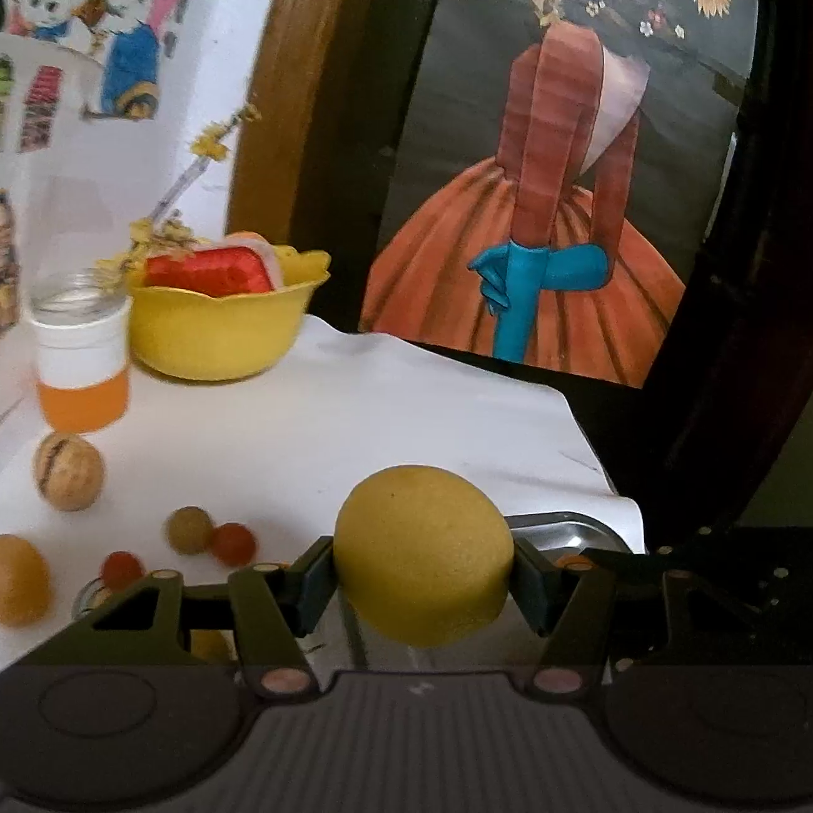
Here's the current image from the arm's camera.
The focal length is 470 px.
### would the big round yellow fruit at <423, 546> be more than 8.4cm across
a) Yes b) No
b)

### Give me the direct distance from the big round yellow fruit at <423, 546> to the yellow bowl at <186, 334>.
a) 29.1cm b) 46.4cm
a)

### The big round yellow fruit at <423, 546> or the yellow bowl at <186, 334>: which one is farther away from the camera?
a) the yellow bowl b) the big round yellow fruit
a)

